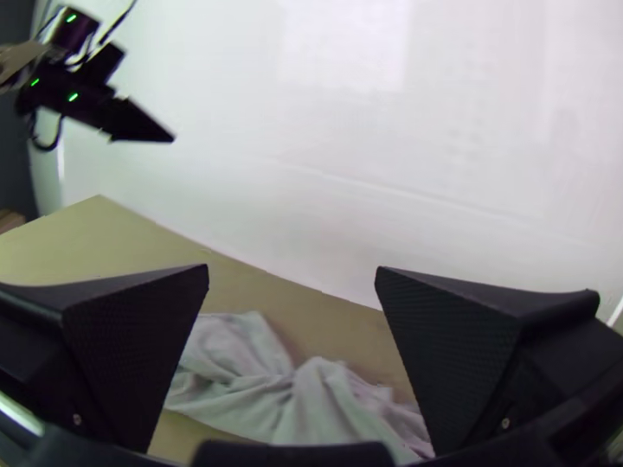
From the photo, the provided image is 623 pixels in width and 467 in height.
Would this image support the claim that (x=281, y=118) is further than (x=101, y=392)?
Yes

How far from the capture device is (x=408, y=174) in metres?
0.47

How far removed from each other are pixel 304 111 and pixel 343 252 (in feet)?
0.89

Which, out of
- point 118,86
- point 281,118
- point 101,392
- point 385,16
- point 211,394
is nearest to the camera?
point 101,392

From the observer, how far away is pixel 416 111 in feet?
1.39

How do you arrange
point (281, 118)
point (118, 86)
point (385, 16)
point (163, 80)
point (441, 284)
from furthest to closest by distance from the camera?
point (118, 86), point (163, 80), point (281, 118), point (385, 16), point (441, 284)

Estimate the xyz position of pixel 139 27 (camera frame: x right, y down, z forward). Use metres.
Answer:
(-0.435, -0.514, 0.523)

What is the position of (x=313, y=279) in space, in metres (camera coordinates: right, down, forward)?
(0.005, 0.096, 0.609)

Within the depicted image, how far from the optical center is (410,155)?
456 millimetres

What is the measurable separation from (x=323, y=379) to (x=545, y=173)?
1.579ft

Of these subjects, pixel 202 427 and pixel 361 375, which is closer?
pixel 202 427

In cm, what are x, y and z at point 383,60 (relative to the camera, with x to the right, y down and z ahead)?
(12.1, -27.2, 40.9)

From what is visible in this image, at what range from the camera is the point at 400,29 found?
14.83 inches

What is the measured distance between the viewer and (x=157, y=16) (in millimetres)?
498

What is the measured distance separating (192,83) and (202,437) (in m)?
0.64

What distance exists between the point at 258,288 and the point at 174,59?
532 mm

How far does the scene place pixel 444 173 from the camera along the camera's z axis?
0.45 meters

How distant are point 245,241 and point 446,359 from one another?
1.947 feet

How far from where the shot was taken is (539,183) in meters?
0.39

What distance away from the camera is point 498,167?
1.346ft

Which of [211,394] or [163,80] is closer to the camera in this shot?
[211,394]

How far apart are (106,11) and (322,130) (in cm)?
78.2

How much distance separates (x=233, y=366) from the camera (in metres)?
0.39
